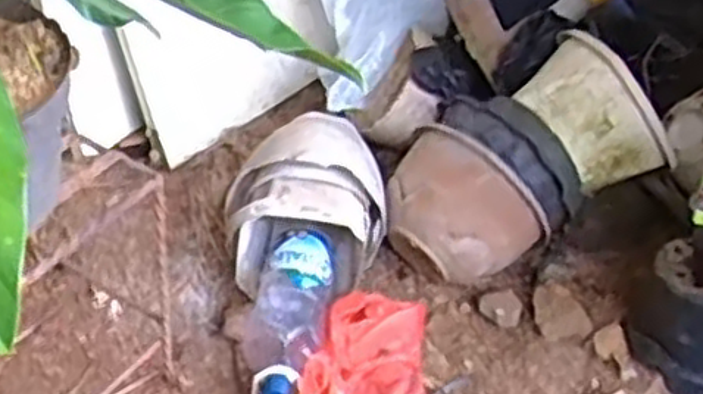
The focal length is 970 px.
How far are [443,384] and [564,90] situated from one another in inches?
15.66

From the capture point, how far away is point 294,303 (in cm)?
114.7

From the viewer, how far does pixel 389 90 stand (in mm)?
1457

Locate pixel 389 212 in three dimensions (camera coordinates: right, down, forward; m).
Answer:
(0.047, 0.019, 1.208)

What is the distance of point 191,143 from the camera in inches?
53.40

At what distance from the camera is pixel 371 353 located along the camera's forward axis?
1.115 m

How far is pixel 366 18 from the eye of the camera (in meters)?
1.363

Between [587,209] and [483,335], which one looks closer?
[483,335]

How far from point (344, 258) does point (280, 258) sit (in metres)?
0.117

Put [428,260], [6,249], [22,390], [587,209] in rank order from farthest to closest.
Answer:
[587,209] → [428,260] → [22,390] → [6,249]

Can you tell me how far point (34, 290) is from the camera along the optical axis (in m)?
1.203

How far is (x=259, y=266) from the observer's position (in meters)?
1.194

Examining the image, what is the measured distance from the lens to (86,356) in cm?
114.5

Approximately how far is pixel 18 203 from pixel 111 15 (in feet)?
0.933

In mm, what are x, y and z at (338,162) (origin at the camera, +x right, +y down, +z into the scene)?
(-15, -41, 1159)

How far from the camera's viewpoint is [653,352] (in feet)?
3.704

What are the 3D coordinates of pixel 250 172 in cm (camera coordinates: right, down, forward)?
(-12.7, -3.1, 122.0)

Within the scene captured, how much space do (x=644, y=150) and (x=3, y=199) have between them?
908 millimetres

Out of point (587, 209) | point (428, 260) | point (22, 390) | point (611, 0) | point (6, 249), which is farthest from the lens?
point (611, 0)

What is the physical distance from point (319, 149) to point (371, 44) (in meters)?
0.254

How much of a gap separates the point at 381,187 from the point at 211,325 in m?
0.270

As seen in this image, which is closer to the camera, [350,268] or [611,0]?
[350,268]

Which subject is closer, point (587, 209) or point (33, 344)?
point (33, 344)
